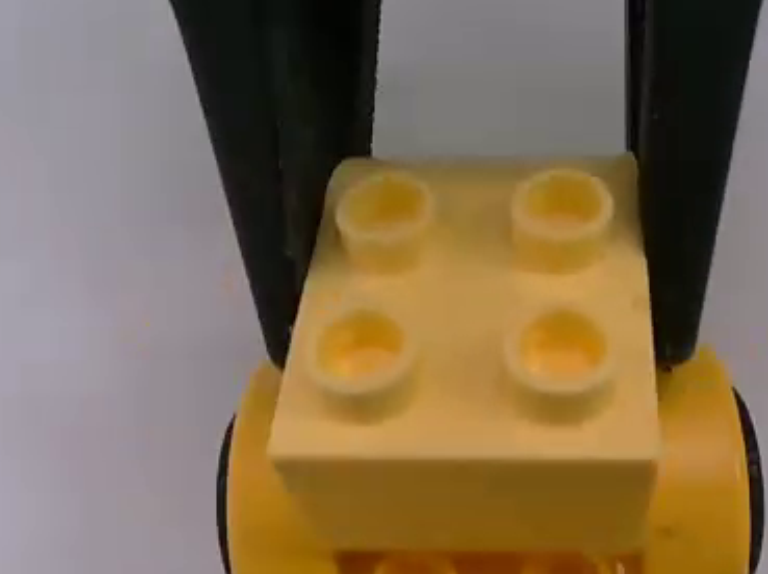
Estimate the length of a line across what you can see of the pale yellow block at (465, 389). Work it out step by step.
Real span ≈ 3.9 cm
Opposite edges: (465, 163), (465, 550)
Span in pixels = 550 − 163 = 387 px
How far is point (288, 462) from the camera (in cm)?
6.7
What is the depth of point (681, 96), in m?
0.069
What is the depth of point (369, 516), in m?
0.074
